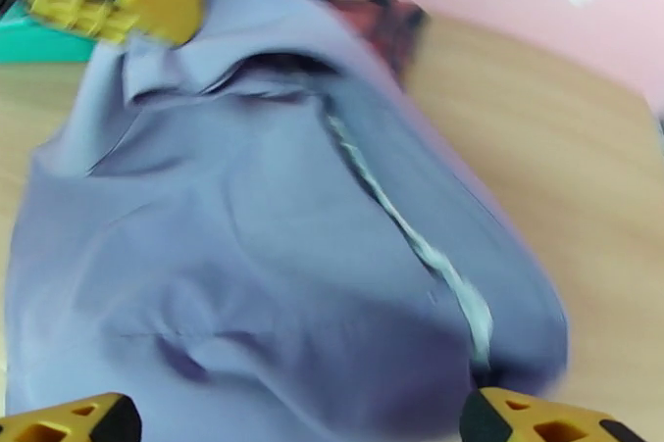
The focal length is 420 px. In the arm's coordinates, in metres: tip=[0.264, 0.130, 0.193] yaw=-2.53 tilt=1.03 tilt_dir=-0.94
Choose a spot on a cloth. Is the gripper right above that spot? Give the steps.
Cloth: at (310, 330)
Spot straight below the gripper: (309, 435)
Offset right in the image ≈ 0.002 m
Offset up in the image ≈ 0.069 m
Image right, in the arm's axes = (cos(yaw), sin(yaw)) = (cos(-2.53), sin(-2.53)) = (-0.819, -0.574)
Image up, in the arm's axes = (-sin(yaw), cos(yaw)) = (0.574, -0.819)
Move = offset right × image right + offset up × image up = 0.002 × (-0.819, -0.574) + 0.069 × (0.574, -0.819) = (0.038, -0.058) m
Target = tip + move = (0.264, 0.130) + (0.038, -0.058) = (0.302, 0.072) m
Distance to move = √(0.038² + (-0.058)²) = 0.069 m
Lined up (within 0.02 m)? 0.069 ≥ 0.02, so no
